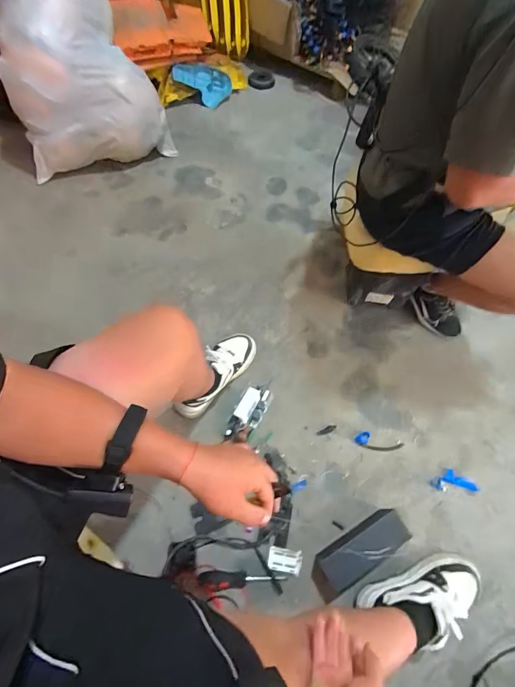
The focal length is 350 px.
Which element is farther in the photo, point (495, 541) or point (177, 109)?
point (177, 109)

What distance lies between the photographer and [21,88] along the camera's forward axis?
1058 millimetres

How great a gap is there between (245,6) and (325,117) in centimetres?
59.5

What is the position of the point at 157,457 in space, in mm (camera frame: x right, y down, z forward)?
(-112, 126, 409)

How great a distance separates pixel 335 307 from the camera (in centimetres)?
113.4

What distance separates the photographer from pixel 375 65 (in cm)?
159.3

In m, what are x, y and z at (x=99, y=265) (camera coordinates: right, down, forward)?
(-0.540, -0.276, 1.184)

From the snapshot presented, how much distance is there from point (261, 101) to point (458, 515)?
6.247 feet

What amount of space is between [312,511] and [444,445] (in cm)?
41.4

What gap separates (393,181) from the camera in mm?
754

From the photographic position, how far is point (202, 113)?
1503 millimetres

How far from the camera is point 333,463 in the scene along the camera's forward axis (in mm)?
950

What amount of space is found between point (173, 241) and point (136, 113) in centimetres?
48.2

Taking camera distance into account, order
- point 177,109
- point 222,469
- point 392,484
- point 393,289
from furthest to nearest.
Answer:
1. point 177,109
2. point 393,289
3. point 392,484
4. point 222,469

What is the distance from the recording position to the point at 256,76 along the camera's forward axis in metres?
1.629

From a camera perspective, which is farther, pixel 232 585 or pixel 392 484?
pixel 392 484

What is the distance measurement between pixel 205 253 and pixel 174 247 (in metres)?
0.116

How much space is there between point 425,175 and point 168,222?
890 mm

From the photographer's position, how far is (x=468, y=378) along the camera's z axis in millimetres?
1078

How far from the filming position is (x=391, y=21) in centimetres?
149.6

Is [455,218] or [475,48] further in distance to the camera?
[455,218]

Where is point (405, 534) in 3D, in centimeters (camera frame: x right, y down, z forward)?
(33.0, 41.6, 80.2)

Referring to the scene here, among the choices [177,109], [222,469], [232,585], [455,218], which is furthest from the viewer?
[177,109]
